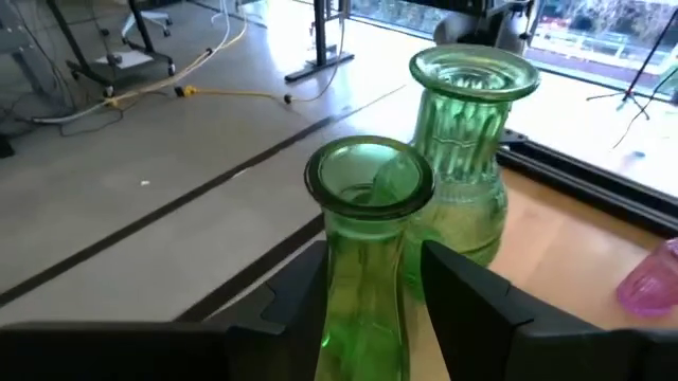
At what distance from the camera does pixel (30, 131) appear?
~214.1 centimetres
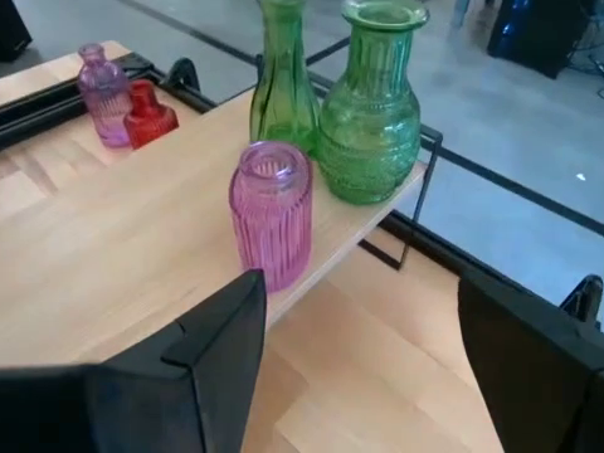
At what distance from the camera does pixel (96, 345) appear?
~23.6 centimetres
